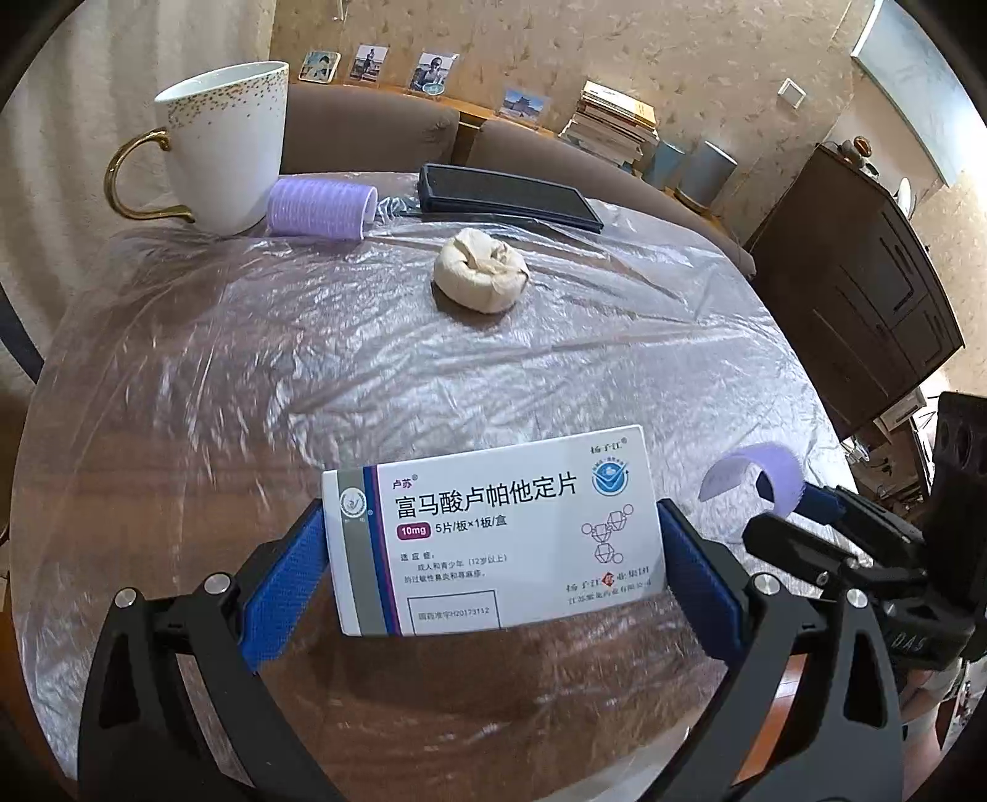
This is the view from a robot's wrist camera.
1. After a horizontal flip of the image, would the crumpled beige wad sit on the right side of the gold-handled white mug? Format: JSON
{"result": "no"}
2. Wedging a spacer between the crumpled beige wad and the purple hair roller, should it be placed just left or right of the purple hair roller in the image? Format: JSON
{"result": "right"}
3. To centre the purple hair roller in a zoomed-in view, which direction should the view window pan, left or right? Format: JSON
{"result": "left"}
